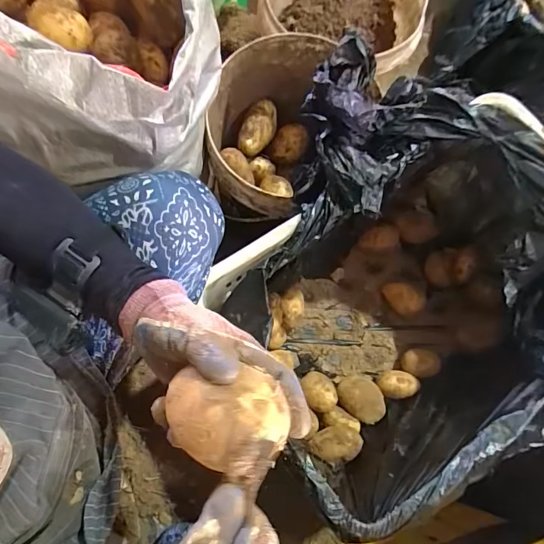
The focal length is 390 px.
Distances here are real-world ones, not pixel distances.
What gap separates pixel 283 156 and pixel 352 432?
1.578 feet

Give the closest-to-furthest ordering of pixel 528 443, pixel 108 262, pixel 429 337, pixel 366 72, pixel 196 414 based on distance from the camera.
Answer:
pixel 196 414
pixel 108 262
pixel 528 443
pixel 366 72
pixel 429 337

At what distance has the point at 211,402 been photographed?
0.213 meters

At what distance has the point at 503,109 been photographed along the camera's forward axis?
0.599m

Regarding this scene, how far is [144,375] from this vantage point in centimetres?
69.2

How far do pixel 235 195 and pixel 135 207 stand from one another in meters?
0.256

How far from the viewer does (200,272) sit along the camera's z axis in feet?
1.279

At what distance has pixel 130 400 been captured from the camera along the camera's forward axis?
2.168ft

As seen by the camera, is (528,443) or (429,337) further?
(429,337)

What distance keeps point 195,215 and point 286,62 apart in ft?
1.315

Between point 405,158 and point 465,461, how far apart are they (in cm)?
37.6

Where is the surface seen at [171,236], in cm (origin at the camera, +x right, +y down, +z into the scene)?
(-9.3, -2.9, 35.3)

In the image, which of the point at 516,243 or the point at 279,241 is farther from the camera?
the point at 516,243

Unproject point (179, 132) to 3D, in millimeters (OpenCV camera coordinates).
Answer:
(-101, -143, 430)

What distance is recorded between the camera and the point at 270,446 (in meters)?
0.197

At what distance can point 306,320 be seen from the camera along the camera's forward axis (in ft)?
2.472

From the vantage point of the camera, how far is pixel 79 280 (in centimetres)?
29.7

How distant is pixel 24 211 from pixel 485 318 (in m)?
0.742

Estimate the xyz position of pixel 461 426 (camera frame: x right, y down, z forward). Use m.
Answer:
(0.252, 0.213, 0.533)

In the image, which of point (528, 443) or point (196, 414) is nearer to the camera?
point (196, 414)

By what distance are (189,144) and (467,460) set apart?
0.503 meters

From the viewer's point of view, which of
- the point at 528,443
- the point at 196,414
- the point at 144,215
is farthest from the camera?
the point at 528,443

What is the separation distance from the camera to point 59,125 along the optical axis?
39.3 centimetres
